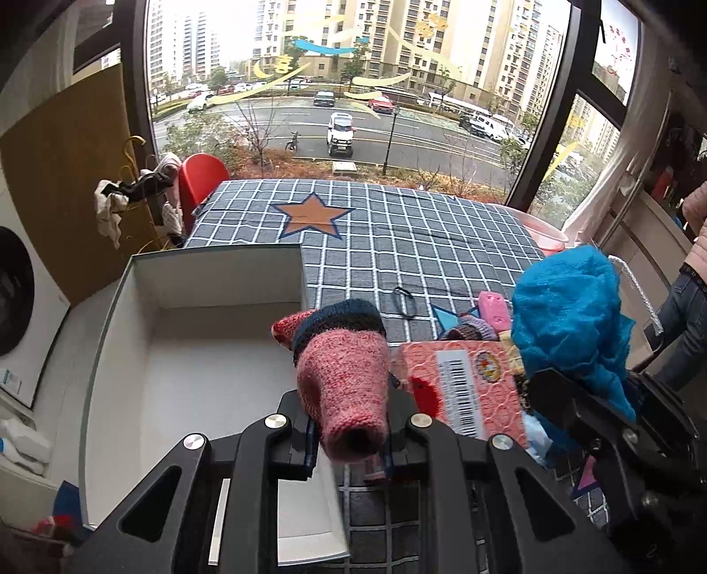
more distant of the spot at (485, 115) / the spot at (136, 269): The spot at (485, 115).
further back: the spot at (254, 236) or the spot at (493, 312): The spot at (254, 236).
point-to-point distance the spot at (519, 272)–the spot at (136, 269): 60.9 cm.
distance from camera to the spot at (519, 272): 45.3 cm.
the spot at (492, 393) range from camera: 13.5 cm.
